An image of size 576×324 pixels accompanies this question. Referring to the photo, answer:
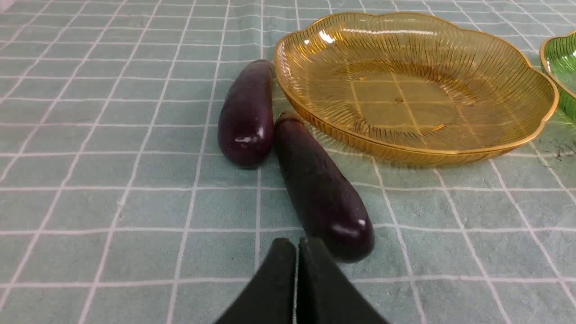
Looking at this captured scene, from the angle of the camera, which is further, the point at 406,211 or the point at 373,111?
the point at 373,111

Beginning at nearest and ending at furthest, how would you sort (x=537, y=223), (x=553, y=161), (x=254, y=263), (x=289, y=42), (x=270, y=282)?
(x=270, y=282)
(x=254, y=263)
(x=537, y=223)
(x=553, y=161)
(x=289, y=42)

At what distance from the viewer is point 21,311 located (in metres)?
0.223

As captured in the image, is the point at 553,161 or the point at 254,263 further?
the point at 553,161

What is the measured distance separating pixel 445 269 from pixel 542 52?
10.57 inches

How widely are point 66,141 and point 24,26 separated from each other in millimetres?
248

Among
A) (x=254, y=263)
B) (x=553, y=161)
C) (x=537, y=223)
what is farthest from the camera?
(x=553, y=161)

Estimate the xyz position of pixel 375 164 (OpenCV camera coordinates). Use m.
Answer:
(0.068, -0.002, 0.324)

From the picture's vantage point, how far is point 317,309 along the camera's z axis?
3.10 inches

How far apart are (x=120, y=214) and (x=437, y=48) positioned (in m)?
0.357

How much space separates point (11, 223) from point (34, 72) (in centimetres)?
20.5

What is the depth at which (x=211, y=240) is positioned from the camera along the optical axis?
0.866 feet

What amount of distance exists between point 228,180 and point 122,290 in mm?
106

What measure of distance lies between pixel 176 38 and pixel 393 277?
368 mm

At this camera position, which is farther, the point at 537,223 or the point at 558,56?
the point at 558,56

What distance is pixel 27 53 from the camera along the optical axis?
433 millimetres

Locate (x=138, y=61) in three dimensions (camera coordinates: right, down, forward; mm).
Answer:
(-159, -111, 430)

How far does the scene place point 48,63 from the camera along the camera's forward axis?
419 mm

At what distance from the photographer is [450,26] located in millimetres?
439

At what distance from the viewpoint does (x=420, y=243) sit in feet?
0.880

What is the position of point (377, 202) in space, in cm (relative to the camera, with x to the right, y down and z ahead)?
(6.3, 2.5, 29.3)

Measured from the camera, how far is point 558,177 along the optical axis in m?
0.323

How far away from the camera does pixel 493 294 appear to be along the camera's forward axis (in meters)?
0.243
